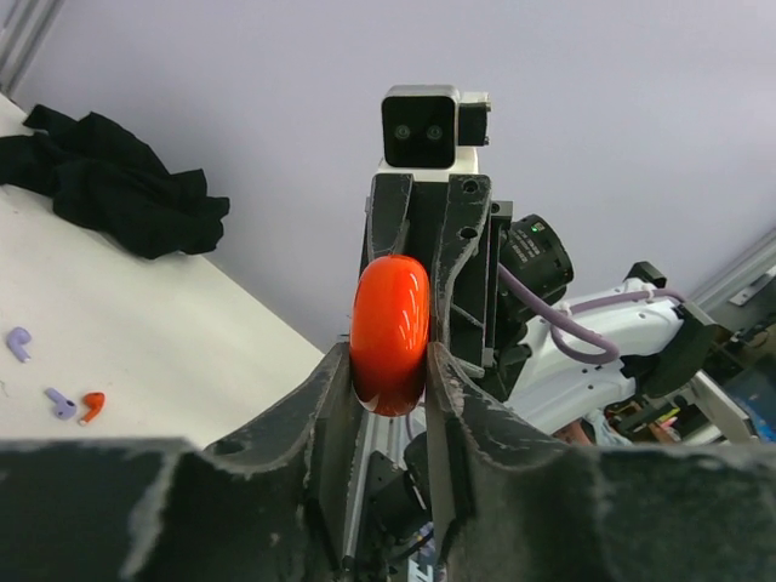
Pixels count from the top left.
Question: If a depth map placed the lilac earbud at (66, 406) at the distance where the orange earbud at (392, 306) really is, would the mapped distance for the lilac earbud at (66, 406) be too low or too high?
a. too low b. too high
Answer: a. too low

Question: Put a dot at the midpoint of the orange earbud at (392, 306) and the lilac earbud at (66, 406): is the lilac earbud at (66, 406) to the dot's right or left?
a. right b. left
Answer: b. left

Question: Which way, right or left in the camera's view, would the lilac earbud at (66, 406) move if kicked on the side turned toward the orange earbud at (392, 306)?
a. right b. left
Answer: b. left

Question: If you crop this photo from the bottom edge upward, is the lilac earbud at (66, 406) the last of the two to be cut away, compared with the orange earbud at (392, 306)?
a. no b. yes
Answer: a. no

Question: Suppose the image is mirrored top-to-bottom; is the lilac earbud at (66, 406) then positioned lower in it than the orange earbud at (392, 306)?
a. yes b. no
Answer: b. no

